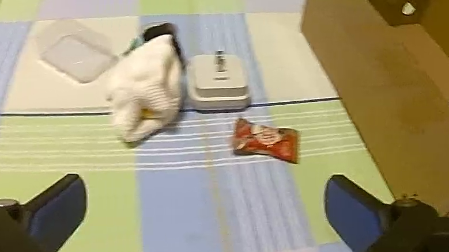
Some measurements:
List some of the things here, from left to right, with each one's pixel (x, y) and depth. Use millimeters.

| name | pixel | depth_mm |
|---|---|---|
| clear plastic container | [75, 50] | 518 |
| white cloth | [143, 93] | 408 |
| red snack packet | [248, 138] | 416 |

